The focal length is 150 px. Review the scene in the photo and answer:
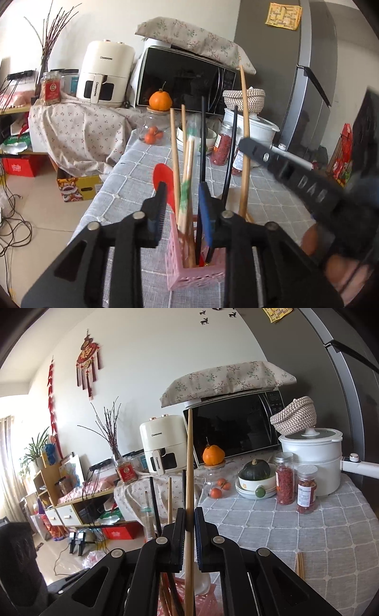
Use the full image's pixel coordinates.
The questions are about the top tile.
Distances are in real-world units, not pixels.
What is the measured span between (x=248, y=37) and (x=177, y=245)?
1.12m

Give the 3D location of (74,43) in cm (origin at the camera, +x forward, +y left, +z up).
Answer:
(47.9, 63.6, 61.9)

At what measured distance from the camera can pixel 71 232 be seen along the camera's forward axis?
39.9cm

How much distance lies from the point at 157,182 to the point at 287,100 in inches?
28.99

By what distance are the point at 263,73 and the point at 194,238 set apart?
87.9 centimetres

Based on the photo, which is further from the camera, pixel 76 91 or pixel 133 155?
pixel 76 91

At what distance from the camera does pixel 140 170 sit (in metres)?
0.38

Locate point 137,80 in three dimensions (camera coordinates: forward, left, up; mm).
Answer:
(513, 199, 285)

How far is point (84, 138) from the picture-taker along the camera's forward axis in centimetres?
48.5

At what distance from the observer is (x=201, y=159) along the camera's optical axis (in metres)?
0.15

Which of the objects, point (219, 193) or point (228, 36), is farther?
point (228, 36)

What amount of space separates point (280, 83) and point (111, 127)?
0.83m

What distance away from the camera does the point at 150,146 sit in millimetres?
519

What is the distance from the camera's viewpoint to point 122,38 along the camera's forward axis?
1.973 ft

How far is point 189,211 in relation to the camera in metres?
0.15

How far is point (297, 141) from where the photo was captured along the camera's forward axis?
2.106ft

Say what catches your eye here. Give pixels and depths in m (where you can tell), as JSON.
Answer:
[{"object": "stick", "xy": [246, 168], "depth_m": 0.146}, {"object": "red spatula", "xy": [162, 178]}, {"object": "fridge", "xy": [309, 68]}, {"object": "pink slotted holder", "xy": [197, 271], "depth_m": 0.103}]
